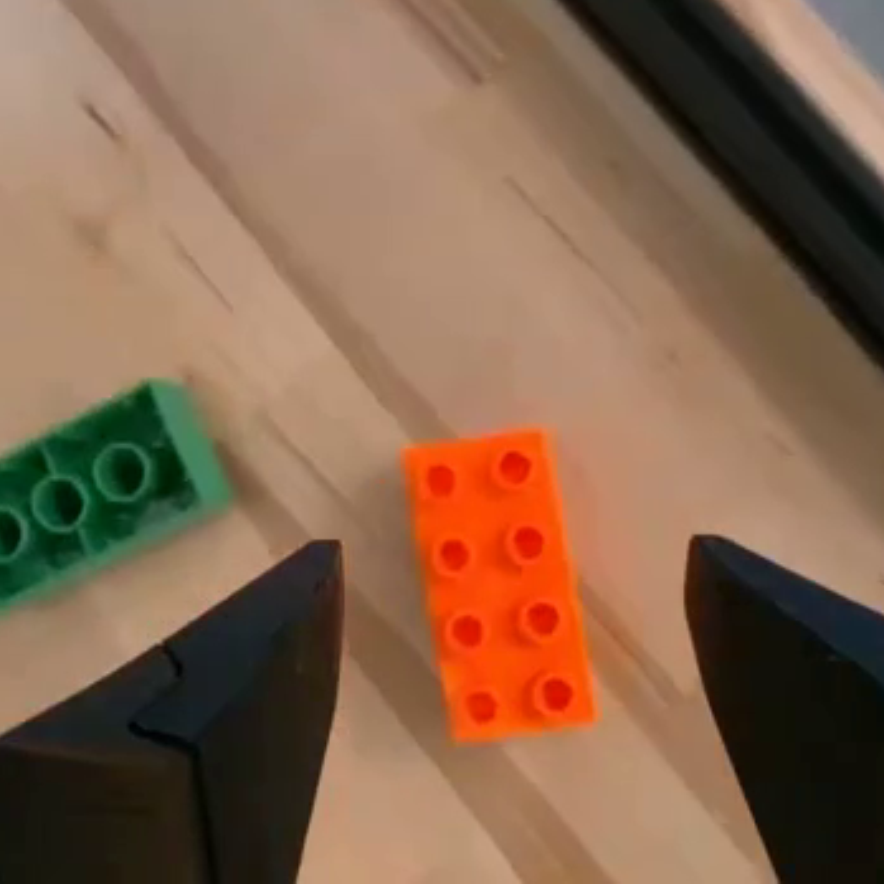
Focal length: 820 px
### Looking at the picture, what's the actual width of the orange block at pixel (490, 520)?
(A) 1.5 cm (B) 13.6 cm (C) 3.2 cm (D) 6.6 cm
C

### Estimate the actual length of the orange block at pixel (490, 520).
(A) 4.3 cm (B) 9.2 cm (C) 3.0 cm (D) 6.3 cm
D

